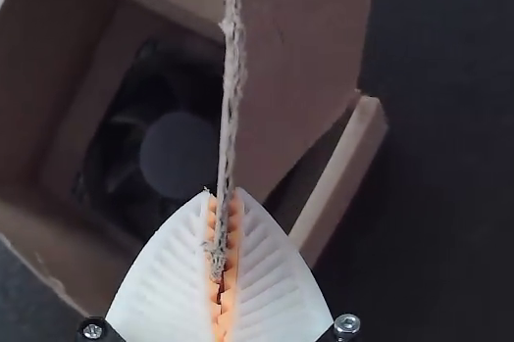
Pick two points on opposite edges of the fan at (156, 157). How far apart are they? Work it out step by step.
True size ≈ 10.0 cm
Endpoints: (122, 226), (205, 61)
Size in pixels = √((205 - 122)² + (226 - 61)²) = 185 px
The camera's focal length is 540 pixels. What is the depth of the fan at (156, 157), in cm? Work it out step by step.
Distance = focal length · true size / size in pixels = 540 · 10.0 / 185 = 29.2 cm
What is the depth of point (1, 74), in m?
0.256
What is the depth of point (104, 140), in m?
0.291
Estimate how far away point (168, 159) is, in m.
0.271
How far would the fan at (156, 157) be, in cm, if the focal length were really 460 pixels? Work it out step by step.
Distance = focal length · true size / size in pixels = 460 · 10.0 / 185 = 24.9 cm
